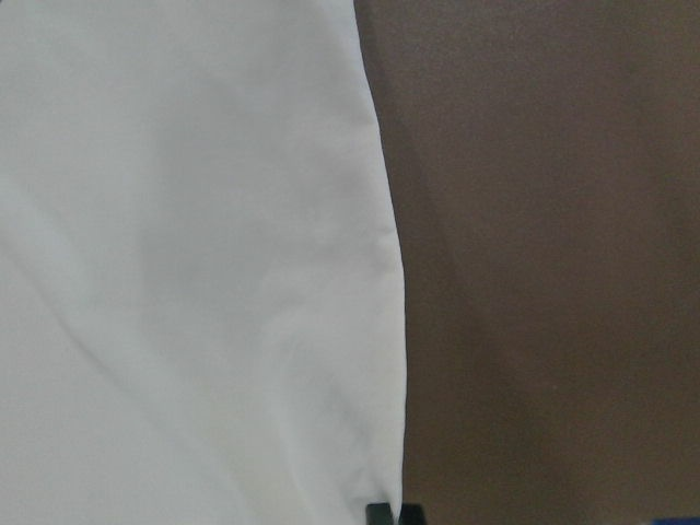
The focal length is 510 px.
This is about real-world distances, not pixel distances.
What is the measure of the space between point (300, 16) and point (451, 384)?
166 mm

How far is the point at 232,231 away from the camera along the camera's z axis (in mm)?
213

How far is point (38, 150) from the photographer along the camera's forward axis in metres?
0.223

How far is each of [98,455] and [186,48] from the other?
17.8 cm

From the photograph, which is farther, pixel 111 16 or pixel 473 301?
pixel 111 16

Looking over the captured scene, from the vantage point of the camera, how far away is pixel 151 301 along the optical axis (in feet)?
0.702

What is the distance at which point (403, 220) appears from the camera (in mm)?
205

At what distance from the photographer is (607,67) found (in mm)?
201

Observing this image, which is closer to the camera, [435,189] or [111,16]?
[435,189]

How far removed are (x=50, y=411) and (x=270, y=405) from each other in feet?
0.315

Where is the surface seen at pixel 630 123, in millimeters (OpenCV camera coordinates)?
(110, -54, 198)

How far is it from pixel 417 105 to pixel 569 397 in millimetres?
130

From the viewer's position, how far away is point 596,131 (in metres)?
0.199

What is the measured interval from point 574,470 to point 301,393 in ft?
0.352

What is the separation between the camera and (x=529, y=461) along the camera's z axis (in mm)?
192

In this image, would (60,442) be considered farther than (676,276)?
Yes

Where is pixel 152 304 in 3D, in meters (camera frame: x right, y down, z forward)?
(-0.084, 0.019, 0.214)

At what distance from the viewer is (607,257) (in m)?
0.195

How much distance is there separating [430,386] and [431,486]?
0.038m

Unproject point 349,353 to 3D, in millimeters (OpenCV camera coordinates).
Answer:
(-1, 36, 196)

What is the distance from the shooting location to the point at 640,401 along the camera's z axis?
189mm
